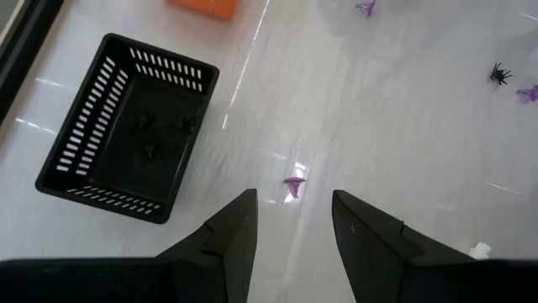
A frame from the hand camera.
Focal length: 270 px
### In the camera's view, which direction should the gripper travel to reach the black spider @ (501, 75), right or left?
Right.

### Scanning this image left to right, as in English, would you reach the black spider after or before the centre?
After.

